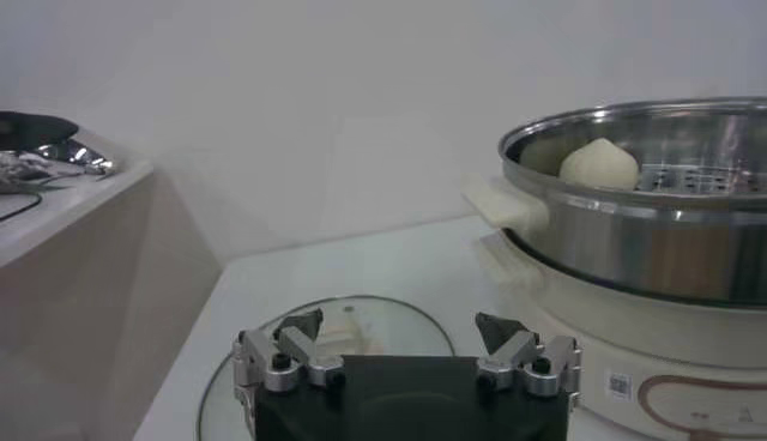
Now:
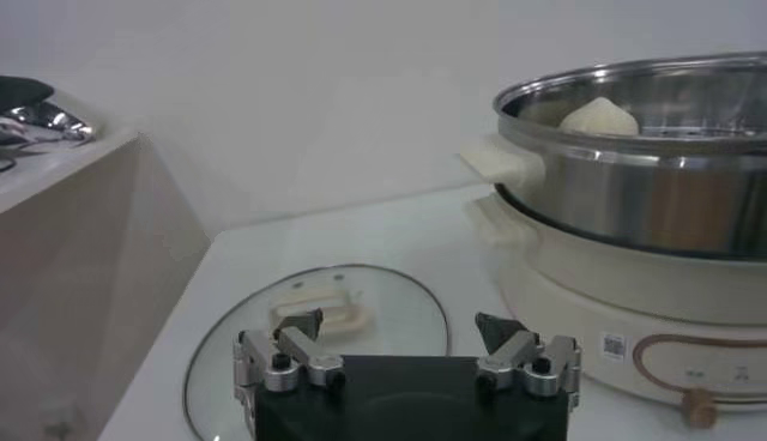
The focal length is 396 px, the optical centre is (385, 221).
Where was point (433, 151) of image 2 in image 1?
[439, 181]
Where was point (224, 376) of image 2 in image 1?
[237, 409]
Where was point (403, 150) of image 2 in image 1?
[410, 180]
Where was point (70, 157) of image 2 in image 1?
[92, 192]
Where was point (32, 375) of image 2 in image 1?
[43, 401]
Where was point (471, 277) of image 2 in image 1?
[478, 309]
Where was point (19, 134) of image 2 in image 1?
[43, 169]
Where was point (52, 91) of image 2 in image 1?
[77, 129]
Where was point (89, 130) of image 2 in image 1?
[109, 164]
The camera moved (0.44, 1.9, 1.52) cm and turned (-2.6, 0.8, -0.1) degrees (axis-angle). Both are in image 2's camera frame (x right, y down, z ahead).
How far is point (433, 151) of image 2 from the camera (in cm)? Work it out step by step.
Same point in image 1: (439, 181)
Lens distortion: small
Corrected for the turn = (439, 181) rotated by (2.6, -0.8, 0.1) degrees = (434, 163)
Disparity in y = 163 − 151 = 12 px
Pixels from centre = 163 − 221 = -58 px
Depth = (focal length × move down − pixels from centre × move ahead) ÷ disparity = (396 × 1.9 − (-58) × 1.52) ÷ 12 = (752.4 − (-88.16)) ÷ 12 = 840.56 ÷ 12 = 70.0 cm
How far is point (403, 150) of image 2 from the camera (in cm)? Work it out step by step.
Same point in image 1: (410, 180)
Lens distortion: small
Corrected for the turn = (410, 180) rotated by (2.6, -0.8, 0.1) degrees = (405, 162)
Disparity in y = 162 − 150 = 12 px
Pixels from centre = 162 − 221 = -59 px
Depth = (focal length × move down − pixels from centre × move ahead) ÷ disparity = (396 × 1.9 − (-59) × 1.52) ÷ 12 = (752.4 − (-89.68)) ÷ 12 = 842.08 ÷ 12 = 70.2 cm
